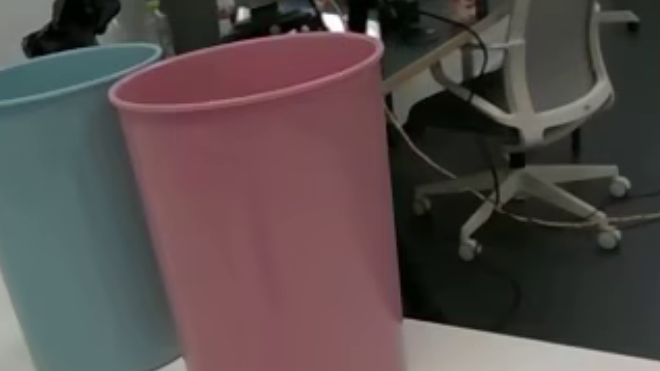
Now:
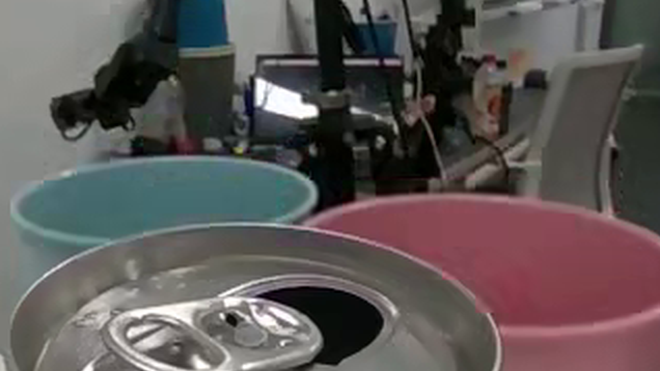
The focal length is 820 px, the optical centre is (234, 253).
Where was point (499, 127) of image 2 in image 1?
[476, 11]
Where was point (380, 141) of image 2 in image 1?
[305, 30]
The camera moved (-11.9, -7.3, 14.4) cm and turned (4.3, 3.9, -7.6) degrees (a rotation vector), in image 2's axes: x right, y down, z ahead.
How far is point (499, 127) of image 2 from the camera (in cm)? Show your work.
In image 1: (476, 11)
Lens distortion: small
Without the rotation = (476, 11) rotated by (-4.3, -3.9, 7.6) degrees = (438, 109)
Parallax in x = 438 - 499 = -61 px
Pixels from centre = 438 - 234 = 204 px
Depth = (focal length * move right - pixels from centre * move ahead) / parallax = (820 * (-11.9) - 204 * 14.4) / (-61) = (-9758 - 2937.6) / (-61) = -12695.6 / (-61) = 208.1 cm
